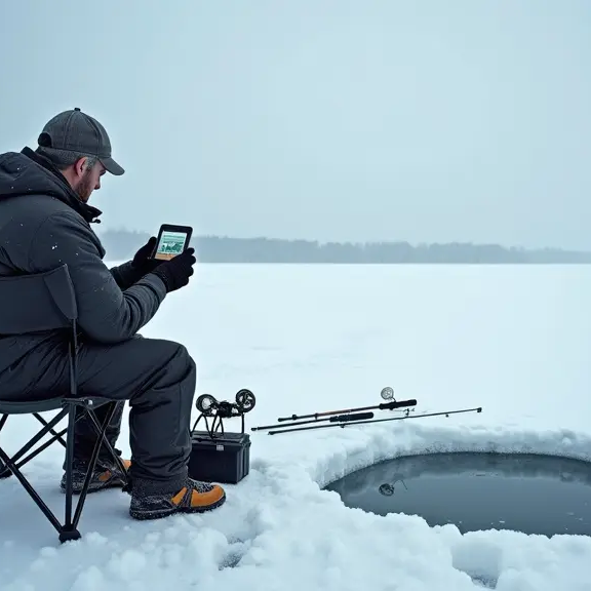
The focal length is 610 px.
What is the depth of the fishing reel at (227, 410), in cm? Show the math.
Edge pixels: (195, 407), (255, 398)
Real size ≈ 32.8 cm
Size in pixels = √((255 - 195)² + (407 - 398)²) = 61 px
Depth = focal length · real size / size in pixels = 610 · 32.8 / 61 = 328.0 cm
